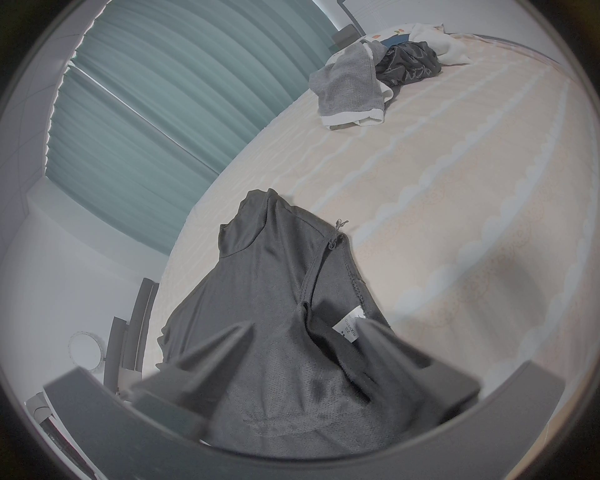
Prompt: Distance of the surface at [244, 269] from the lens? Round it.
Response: ~24 cm

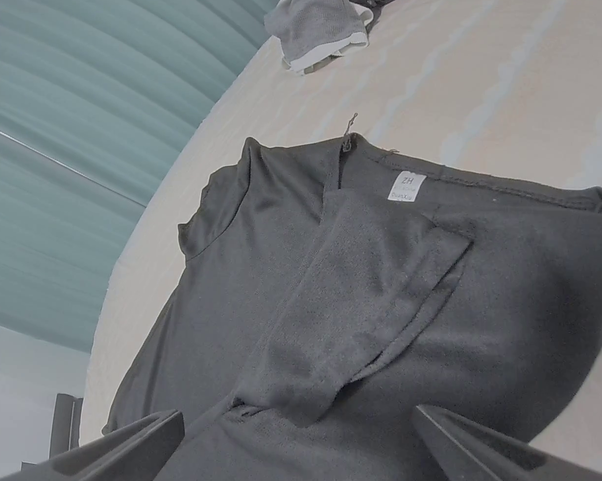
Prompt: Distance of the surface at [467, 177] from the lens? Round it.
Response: ~12 cm

